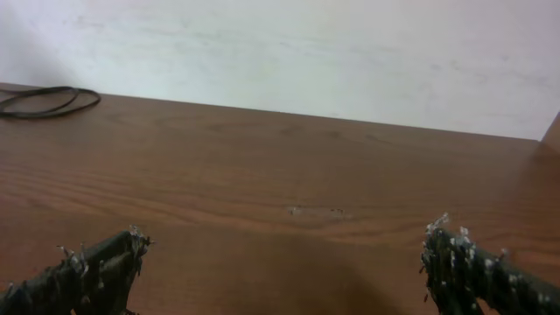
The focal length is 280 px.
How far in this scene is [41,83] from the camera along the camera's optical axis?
620 millimetres

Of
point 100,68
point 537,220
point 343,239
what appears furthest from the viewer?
point 100,68

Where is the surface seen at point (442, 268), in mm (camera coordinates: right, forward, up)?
(50, 86, -34)

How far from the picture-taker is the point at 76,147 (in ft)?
1.428

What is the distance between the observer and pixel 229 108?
0.610m

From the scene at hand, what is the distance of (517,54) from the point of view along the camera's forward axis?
0.528 meters

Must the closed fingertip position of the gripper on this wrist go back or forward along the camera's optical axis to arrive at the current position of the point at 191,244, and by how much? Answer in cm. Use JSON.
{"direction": "forward", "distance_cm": 20.4}

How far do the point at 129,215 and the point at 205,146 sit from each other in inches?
6.87

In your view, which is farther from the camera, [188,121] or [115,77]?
[115,77]

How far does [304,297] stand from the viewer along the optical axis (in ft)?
0.849

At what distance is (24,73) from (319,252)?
2.390ft

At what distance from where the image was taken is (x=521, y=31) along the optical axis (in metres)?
0.507

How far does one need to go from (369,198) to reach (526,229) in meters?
0.199

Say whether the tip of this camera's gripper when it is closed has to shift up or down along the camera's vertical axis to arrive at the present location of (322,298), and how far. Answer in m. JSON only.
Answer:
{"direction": "down", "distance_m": 0.096}

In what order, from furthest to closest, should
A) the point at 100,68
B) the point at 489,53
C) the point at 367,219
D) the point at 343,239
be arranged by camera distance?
the point at 100,68
the point at 489,53
the point at 367,219
the point at 343,239

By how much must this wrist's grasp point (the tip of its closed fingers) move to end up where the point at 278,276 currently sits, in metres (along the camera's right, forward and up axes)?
(0.001, 0.180, -0.082)

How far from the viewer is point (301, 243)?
0.313 meters

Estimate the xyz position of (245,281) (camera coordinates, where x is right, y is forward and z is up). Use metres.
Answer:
(-0.030, 0.268, -0.119)

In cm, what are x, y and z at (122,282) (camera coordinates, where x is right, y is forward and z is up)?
(-4.6, 8.3, -3.7)

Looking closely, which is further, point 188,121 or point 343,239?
point 188,121

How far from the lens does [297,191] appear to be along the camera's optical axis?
0.391m

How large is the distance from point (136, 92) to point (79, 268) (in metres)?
0.631

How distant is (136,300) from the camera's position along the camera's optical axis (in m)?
0.243

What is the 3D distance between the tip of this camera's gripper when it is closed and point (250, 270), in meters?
0.201

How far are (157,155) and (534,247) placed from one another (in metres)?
0.513

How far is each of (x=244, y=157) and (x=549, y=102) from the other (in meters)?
0.622

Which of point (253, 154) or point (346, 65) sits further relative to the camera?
point (346, 65)
